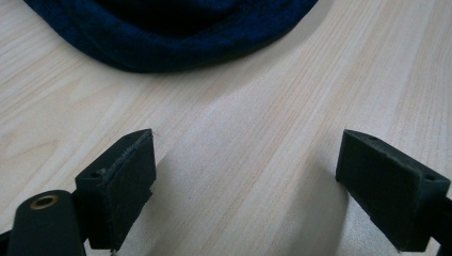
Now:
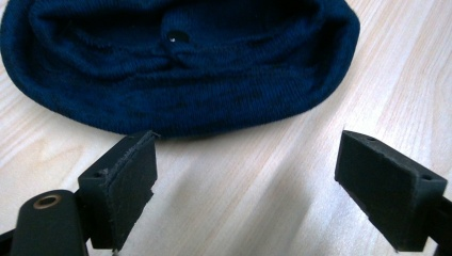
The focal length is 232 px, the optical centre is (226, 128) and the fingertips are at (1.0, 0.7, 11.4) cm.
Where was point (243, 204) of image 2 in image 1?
[248, 204]
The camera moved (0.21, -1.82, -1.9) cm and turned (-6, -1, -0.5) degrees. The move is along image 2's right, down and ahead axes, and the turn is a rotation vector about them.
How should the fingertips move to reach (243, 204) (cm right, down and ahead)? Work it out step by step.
Match in image 1: (248, 204)
Lens distortion: small
Corrected for the turn = (248, 204) rotated by (6, 1, 0.5) degrees = (251, 178)
Parallax in y = 178 - 204 = -26 px
Pixels from centre = 178 - 128 = 50 px
Depth = (focal length * move down - pixels from centre * move ahead) / parallax = (232 * (-1.82) - 50 * (-1.9)) / (-26) = (-422.24 - (-95)) / (-26) = -327.24 / (-26) = 12.6 cm
Right of the camera = (x - centre x) * depth / focal length = (243 - 226) * 12.6 / 232 = 0.9 cm
Down from the camera = (y - centre y) * depth / focal length = (204 - 128) * 12.6 / 232 = 4.1 cm
From the fingertips = (right, down, depth) - fingertips = (0.9, 4.1, 12.6) - (1.0, 0.7, 11.4) = (-0.1, 3.4, 1.2) cm
Between the fingers? no
